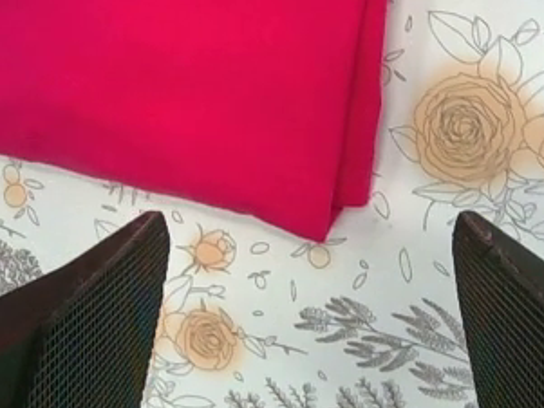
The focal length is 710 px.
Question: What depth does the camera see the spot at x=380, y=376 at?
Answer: The spot at x=380, y=376 sits about 11.1 in away.

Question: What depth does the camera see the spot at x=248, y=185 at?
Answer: The spot at x=248, y=185 sits about 10.6 in away.

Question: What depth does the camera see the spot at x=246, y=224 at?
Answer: The spot at x=246, y=224 sits about 11.6 in away.

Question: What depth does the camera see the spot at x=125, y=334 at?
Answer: The spot at x=125, y=334 sits about 4.8 in away.

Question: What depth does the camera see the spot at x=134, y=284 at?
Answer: The spot at x=134, y=284 sits about 4.9 in away.

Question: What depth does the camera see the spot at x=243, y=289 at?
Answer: The spot at x=243, y=289 sits about 11.8 in away.

